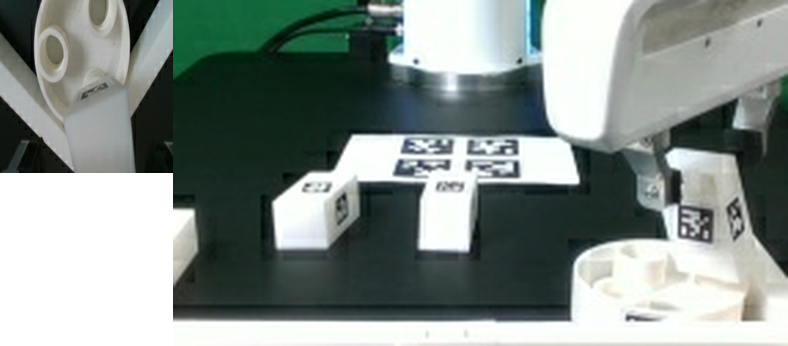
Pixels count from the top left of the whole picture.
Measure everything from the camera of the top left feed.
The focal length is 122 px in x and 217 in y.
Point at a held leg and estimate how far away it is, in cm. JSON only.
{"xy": [100, 131], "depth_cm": 7.0}
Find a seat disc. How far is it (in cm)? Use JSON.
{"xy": [71, 54], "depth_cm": 15.8}
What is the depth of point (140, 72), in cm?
14.3
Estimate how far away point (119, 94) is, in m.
0.066
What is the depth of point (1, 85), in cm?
13.3
